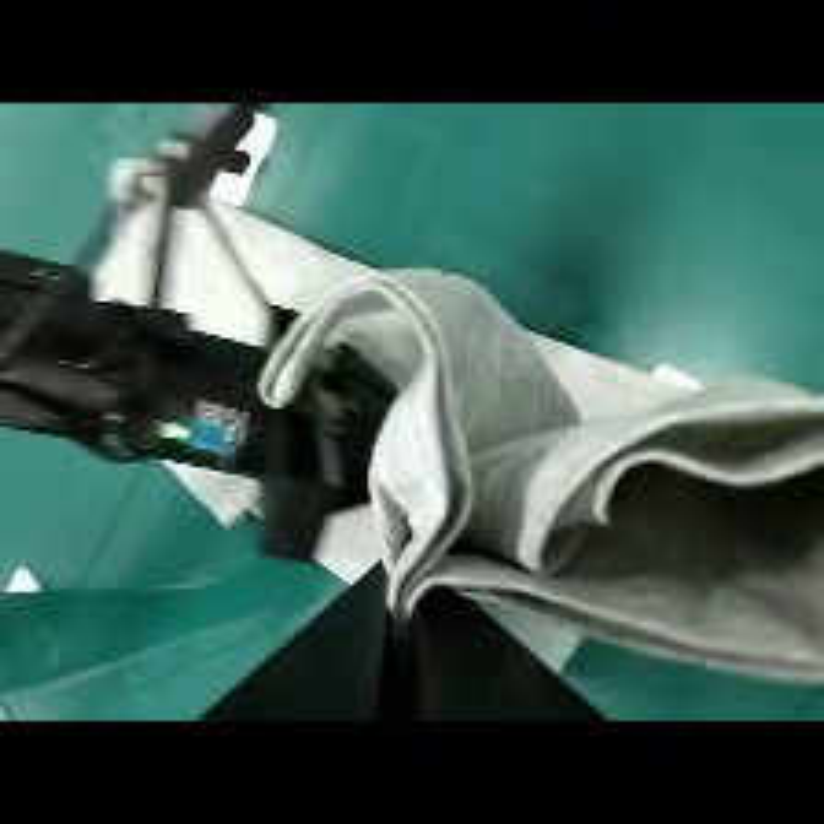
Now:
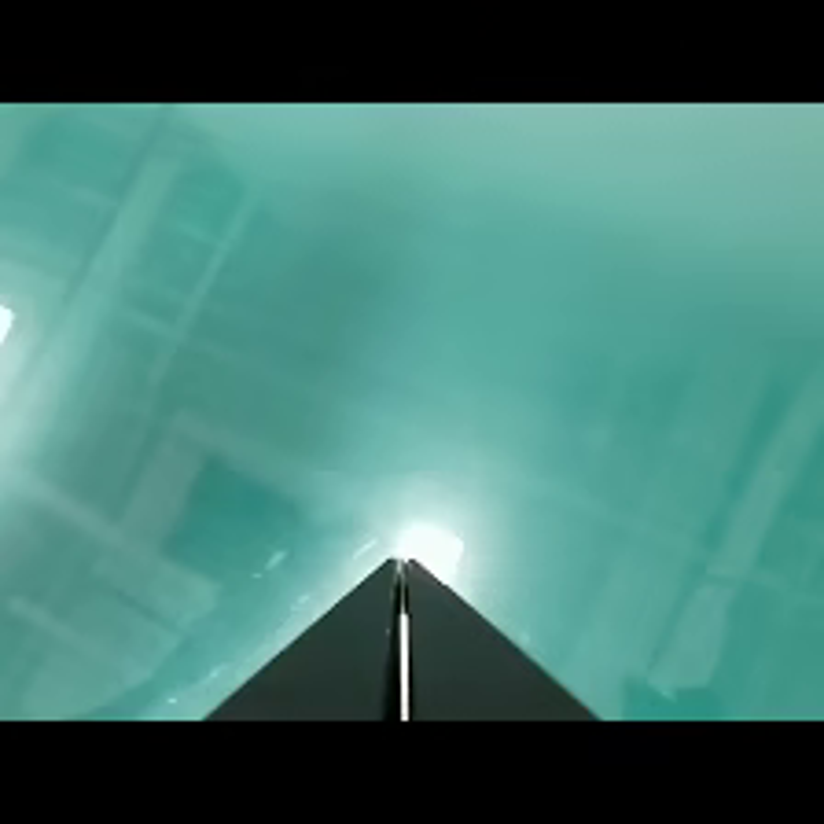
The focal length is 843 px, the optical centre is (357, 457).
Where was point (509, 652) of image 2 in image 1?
on the gripper
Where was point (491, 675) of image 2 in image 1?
on the gripper
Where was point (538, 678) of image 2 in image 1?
on the gripper
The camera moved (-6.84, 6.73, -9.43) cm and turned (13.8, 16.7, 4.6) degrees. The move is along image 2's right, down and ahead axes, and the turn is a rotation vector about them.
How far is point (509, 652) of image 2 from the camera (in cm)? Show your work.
In image 1: it moves with the camera, so can't triangulate
Depth ~ 12.7 cm
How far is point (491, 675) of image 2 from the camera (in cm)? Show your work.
In image 1: it moves with the camera, so can't triangulate
Depth ~ 11.7 cm
